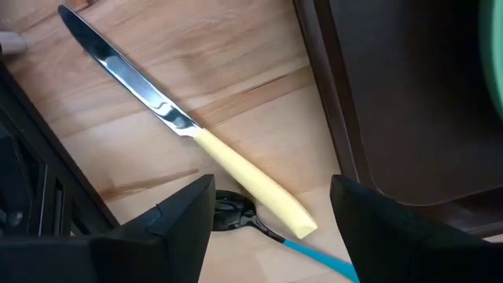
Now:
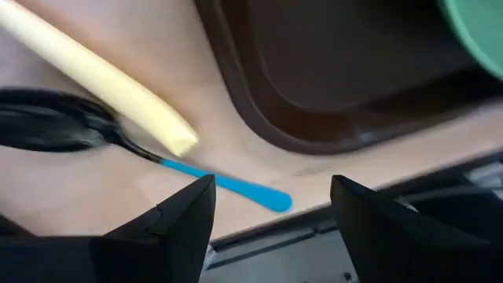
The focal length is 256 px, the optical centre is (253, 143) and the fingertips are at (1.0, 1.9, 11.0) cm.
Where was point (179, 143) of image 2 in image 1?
[303, 229]
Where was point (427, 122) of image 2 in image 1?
out of view
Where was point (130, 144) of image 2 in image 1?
[262, 226]
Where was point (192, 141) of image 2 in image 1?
[313, 227]
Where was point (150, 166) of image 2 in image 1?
[273, 244]
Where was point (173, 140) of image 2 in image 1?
[298, 226]
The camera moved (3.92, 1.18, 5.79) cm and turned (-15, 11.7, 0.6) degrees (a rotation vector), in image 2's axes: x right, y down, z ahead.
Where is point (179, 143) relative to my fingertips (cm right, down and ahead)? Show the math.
Match in image 1: (303, 229)
Lens distortion: small
With the camera's turn undone = (303, 229) rotated by (15, -11.7, -0.6) degrees = (249, 158)
Shift in x = 249 − 179 = 70 px
Pixels from centre = 249 − 253 = -4 px
Depth = (focal length × move right − pixels from centre × move ahead) / shift = (256 × 3.92 − (-4) × 5.79) / 70 = (1003.52 − (-23.16)) / 70 = 1026.68 / 70 = 14.7 cm
Right of the camera = (x − centre x) × depth / focal length = (179 − 253) × 14.7 / 256 = -4.2 cm
Down from the camera = (y − centre y) × depth / focal length = (143 − 143) × 14.7 / 256 = 0.0 cm
From the fingertips = (right, down, depth) − fingertips = (-4.2, 0.0, 14.7) − (1.0, 1.9, 11.0) = (-5.2, -1.9, 3.7) cm
Between the fingers? no
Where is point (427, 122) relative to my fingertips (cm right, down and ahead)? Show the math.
Match in image 1: out of view, so can't triangulate
Depth by eye ≈ 15.2 cm
Right of the camera ≈ 10.5 cm
Down from the camera ≈ -1.3 cm
From the fingertips = (right, down, depth) − fingertips = (10.5, -1.3, 15.2) − (1.0, 1.9, 11.0) = (9.5, -3.2, 4.2) cm
Between the fingers? no
